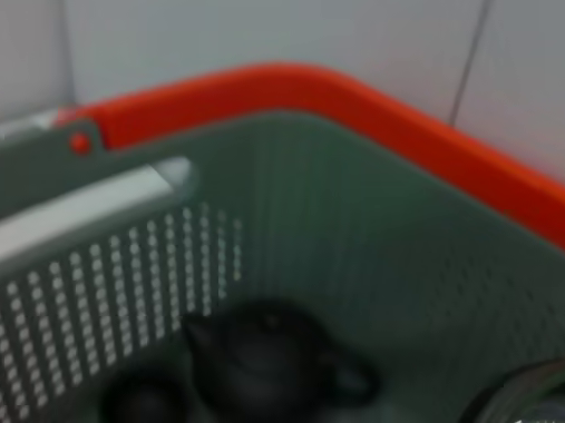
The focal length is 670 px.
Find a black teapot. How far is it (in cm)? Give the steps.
Location: (269, 364)
Endpoints: (193, 378), (344, 349)
Size in the image = √((344 - 193)² + (378 - 349)²) = 154 px
Physical size ≈ 8.7 cm
Distance = focal length · physical size / size in the image = 670 · 8.7 / 154 = 37.9 cm
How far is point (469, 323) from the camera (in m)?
0.328
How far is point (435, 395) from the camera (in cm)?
36.7
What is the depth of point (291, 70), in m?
0.337
